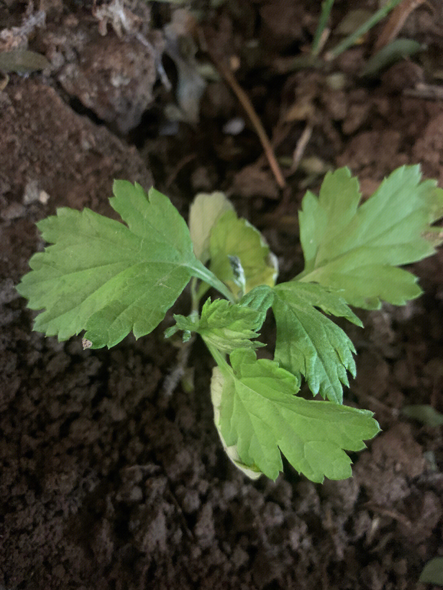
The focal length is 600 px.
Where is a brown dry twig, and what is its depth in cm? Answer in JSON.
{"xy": [251, 116], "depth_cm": 20.8}
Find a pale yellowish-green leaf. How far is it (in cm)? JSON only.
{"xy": [242, 251], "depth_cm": 17.5}
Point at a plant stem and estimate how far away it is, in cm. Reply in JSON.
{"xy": [211, 281], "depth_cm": 16.9}
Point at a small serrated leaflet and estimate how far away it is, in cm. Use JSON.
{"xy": [284, 420], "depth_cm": 14.6}
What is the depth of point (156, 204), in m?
0.159
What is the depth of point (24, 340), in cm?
16.0
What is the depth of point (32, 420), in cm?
15.5
